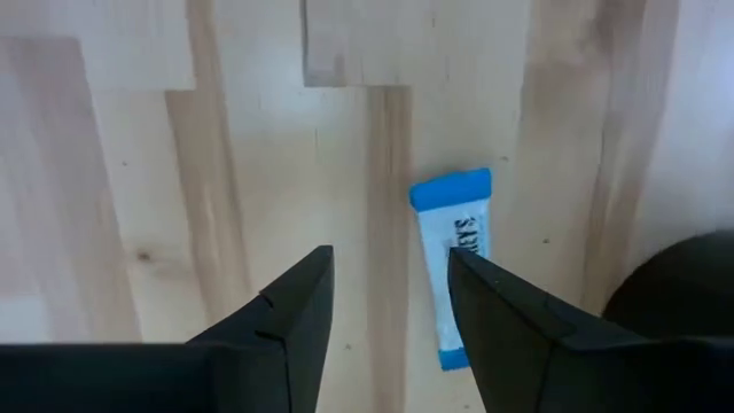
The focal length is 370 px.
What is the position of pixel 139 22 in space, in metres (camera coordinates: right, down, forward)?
(-0.087, -0.071, 0.143)

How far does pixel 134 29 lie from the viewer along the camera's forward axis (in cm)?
14.4

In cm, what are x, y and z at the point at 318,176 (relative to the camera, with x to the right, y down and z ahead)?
(-2.0, -1.2, 15.9)

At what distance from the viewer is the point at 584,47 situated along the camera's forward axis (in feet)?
0.477

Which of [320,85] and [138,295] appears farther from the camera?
[138,295]

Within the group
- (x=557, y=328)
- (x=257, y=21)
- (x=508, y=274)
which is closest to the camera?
(x=557, y=328)

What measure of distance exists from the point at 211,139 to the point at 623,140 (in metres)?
0.172

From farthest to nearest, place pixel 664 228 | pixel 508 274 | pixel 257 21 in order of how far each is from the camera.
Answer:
1. pixel 664 228
2. pixel 257 21
3. pixel 508 274

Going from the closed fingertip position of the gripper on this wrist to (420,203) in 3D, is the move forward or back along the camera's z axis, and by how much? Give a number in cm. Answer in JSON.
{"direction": "forward", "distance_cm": 4.1}

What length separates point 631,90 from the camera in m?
0.150

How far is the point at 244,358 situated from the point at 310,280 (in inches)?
1.48

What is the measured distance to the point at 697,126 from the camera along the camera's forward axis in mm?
153

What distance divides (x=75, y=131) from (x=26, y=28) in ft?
0.133

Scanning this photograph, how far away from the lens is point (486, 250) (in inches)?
6.11

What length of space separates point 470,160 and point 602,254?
0.077 metres

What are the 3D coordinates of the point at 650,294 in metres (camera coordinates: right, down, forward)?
(0.123, 0.038, 0.160)

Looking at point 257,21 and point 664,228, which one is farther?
point 664,228

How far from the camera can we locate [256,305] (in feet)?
0.232

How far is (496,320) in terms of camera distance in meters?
0.077

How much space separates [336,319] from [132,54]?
0.142 m

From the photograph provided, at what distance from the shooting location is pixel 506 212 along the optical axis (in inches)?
6.43

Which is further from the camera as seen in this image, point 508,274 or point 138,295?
point 138,295

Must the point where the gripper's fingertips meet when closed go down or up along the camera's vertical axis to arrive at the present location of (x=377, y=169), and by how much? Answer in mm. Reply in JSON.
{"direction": "up", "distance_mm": 34}

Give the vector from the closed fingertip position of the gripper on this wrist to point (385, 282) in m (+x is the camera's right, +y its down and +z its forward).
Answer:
(-0.001, 0.017, 0.063)

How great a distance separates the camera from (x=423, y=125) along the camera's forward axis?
154 millimetres

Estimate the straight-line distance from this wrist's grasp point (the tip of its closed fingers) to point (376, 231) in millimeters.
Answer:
57

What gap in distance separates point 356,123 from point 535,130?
2.91 inches
